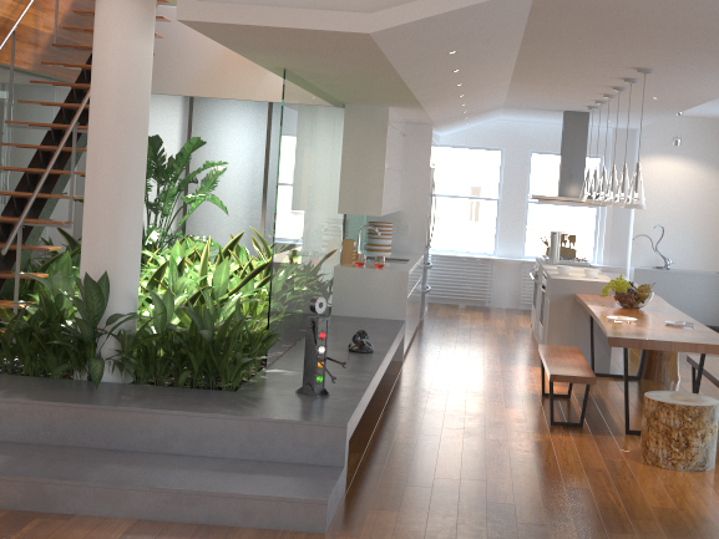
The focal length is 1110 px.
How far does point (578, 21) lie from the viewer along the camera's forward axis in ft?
18.9

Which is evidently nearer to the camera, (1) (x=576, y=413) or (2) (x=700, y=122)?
(1) (x=576, y=413)

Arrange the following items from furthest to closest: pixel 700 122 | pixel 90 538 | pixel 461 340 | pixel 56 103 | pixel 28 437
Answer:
pixel 700 122 → pixel 461 340 → pixel 56 103 → pixel 28 437 → pixel 90 538

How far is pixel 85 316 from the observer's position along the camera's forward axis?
637 centimetres

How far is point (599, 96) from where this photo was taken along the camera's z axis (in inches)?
393

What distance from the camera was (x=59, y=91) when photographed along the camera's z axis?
9.83m

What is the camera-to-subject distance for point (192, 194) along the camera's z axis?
9.89 metres

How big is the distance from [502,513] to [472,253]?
379 inches

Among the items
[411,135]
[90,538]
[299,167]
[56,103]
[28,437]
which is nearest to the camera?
[90,538]

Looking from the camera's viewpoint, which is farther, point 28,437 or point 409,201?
point 409,201

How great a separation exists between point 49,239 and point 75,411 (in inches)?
154

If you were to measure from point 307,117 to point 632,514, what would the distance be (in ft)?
12.3

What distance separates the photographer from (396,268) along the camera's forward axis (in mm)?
10197

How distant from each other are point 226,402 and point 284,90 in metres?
2.08

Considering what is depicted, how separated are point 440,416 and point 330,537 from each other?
109 inches

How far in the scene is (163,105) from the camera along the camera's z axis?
10.7 metres

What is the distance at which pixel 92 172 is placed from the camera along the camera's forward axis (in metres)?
6.35

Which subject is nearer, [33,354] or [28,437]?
[28,437]

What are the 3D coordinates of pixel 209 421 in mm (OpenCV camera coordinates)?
(-747, 765, 5706)

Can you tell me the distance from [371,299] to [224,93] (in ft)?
8.00

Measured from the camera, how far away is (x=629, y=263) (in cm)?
1415

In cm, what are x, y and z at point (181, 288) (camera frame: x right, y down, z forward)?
(-114, 12, 729)

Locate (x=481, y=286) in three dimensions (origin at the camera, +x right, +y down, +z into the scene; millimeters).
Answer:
(1656, 237, 14906)
